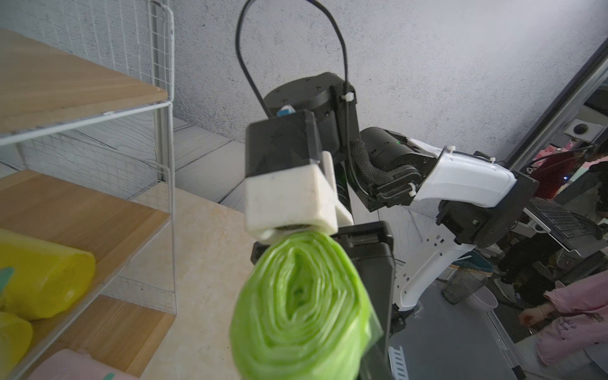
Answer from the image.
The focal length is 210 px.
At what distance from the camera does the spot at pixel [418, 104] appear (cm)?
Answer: About 57.7 centimetres.
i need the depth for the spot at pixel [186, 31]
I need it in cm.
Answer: About 54.8 centimetres.
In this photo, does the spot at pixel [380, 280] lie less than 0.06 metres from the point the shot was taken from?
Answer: No.
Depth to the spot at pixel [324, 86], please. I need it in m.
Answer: About 0.150 metres.
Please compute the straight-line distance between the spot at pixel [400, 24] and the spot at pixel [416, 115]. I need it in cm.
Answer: About 20.6 centimetres.
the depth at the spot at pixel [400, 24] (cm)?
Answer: About 50.0 centimetres.
